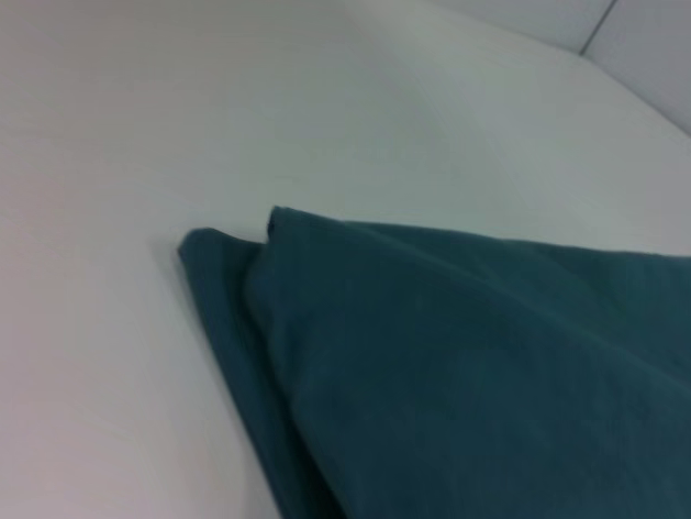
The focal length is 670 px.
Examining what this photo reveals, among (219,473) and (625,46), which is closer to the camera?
(219,473)

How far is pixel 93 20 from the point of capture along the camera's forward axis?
47.9 cm

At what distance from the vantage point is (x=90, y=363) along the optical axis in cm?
24.3

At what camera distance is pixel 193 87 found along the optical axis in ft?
1.50

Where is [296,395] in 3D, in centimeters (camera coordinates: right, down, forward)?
(-2.0, 5.4, 26.5)

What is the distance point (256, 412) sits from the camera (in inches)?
10.07

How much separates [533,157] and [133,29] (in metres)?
0.37

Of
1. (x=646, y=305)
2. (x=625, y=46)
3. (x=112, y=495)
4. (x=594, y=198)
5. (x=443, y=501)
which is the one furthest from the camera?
(x=625, y=46)

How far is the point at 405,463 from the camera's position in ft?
0.81

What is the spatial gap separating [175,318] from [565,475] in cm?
17.5

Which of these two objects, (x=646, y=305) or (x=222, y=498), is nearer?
(x=222, y=498)

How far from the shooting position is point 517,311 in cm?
36.7

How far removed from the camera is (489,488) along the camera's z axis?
0.840 feet

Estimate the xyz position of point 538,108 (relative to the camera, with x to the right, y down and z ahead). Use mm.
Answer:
(227, -178, 797)

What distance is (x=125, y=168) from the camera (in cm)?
34.8

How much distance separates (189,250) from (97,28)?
9.62 inches

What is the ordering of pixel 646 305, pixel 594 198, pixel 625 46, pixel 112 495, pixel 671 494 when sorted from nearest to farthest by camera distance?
pixel 112 495, pixel 671 494, pixel 646 305, pixel 594 198, pixel 625 46

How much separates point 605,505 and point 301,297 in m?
0.16

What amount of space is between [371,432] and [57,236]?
157 millimetres

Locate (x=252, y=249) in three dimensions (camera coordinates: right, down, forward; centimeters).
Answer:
(-4.7, -0.5, 33.3)

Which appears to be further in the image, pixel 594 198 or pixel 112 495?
pixel 594 198

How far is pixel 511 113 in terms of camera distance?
0.73 metres

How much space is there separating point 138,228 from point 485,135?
40.3 centimetres
